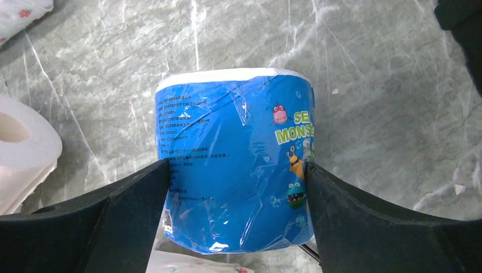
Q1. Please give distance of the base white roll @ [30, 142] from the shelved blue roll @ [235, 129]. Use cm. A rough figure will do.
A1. 22

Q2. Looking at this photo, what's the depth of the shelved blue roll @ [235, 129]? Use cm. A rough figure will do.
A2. 13

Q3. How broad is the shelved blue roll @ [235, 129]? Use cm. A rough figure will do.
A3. 8

